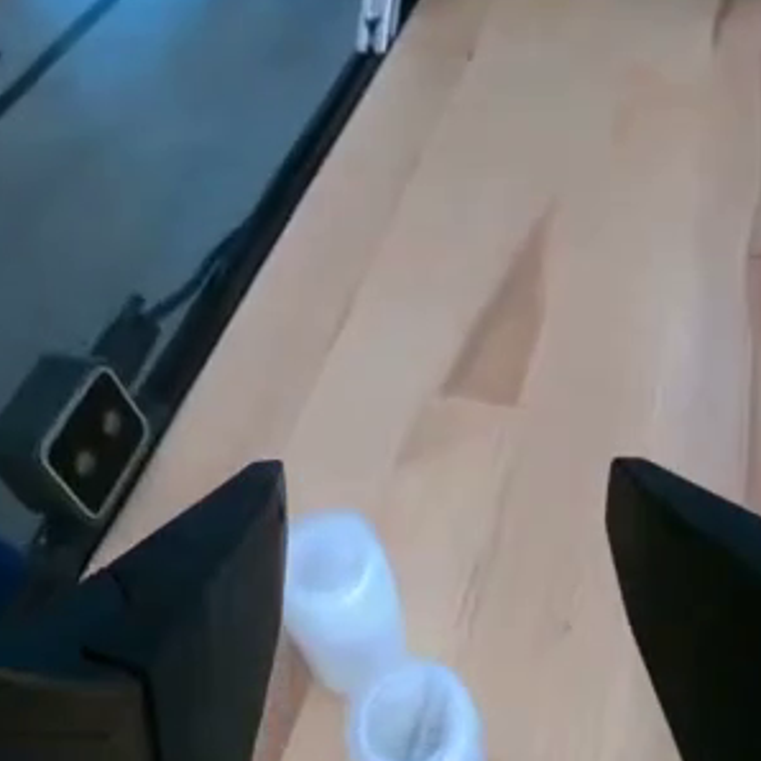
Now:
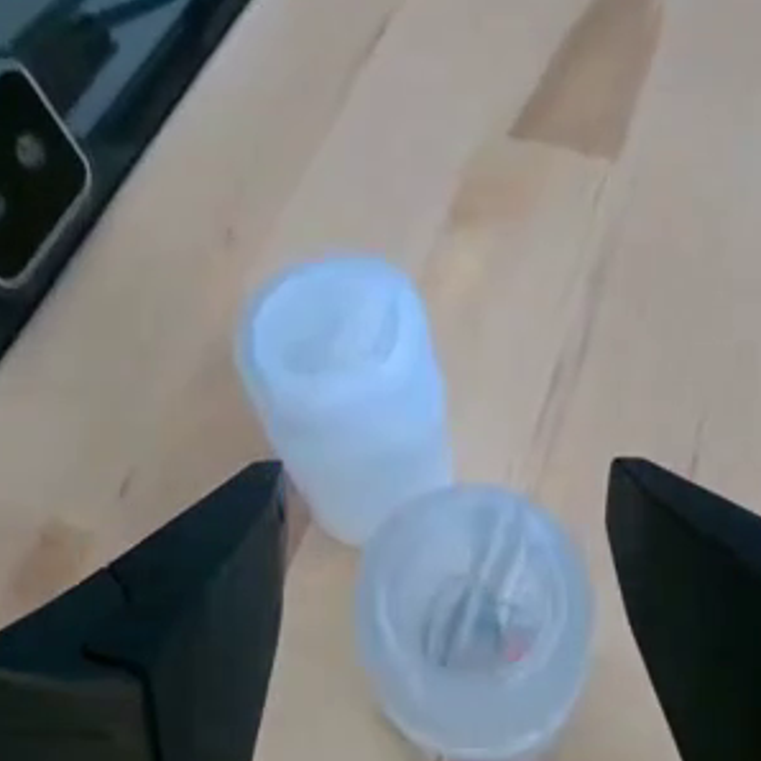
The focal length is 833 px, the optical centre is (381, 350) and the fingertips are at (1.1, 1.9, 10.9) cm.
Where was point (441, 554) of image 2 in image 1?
[399, 700]
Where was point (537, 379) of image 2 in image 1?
[460, 578]
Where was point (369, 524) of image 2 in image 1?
[351, 685]
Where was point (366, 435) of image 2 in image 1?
[349, 627]
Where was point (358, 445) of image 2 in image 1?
[344, 634]
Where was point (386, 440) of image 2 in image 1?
[362, 630]
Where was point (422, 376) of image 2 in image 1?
[383, 583]
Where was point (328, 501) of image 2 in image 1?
[324, 669]
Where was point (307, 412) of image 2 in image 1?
[311, 613]
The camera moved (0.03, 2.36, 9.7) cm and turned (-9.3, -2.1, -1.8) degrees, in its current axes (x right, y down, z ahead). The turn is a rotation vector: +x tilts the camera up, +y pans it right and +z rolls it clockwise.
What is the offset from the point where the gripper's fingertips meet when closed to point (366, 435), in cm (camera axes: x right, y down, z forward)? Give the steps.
Match in image 1: (349, 627)
Lens distortion: small
With the camera's turn undone = (349, 627) rotated by (9.3, 2.1, 1.8) degrees = (374, 483)
Disparity in y = 483 - 435 = 48 px
Pixels from centre = 483 - 350 = 133 px
Depth = (focal length * move down - pixels from centre * move ahead) / disparity = (833 * 2.36 - 133 * 9.7) / 48 = (1965.88 - 1290.1) / 48 = 675.78 / 48 = 14.1 cm
Right of the camera = (x - centre x) * depth / focal length = (366 - 381) * 14.1 / 833 = -0.3 cm
Down from the camera = (y - centre y) * depth / focal length = (435 - 350) * 14.1 / 833 = 1.4 cm
Offset = (right, down, depth) - fingertips = (-0.3, 1.4, 14.1) - (1.1, 1.9, 10.9) = (-1.4, -0.5, 3.2) cm
Between the fingers? no
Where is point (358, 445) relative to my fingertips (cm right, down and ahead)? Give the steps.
Match in image 1: (344, 634)
Lens distortion: small
With the camera's turn undone = (344, 634) rotated by (9.3, 2.1, 1.8) degrees = (369, 489)
Disparity in y = 489 - 445 = 44 px
Pixels from centre = 489 - 350 = 139 px
Depth = (focal length * move down - pixels from centre * move ahead) / disparity = (833 * 2.36 - 139 * 9.7) / 44 = (1965.88 - 1348.3) / 44 = 617.58 / 44 = 14.0 cm
Right of the camera = (x - centre x) * depth / focal length = (358 - 381) * 14.0 / 833 = -0.4 cm
Down from the camera = (y - centre y) * depth / focal length = (445 - 350) * 14.0 / 833 = 1.6 cm
Offset = (right, down, depth) - fingertips = (-0.4, 1.6, 14.0) - (1.1, 1.9, 10.9) = (-1.5, -0.3, 3.1) cm
Between the fingers? no
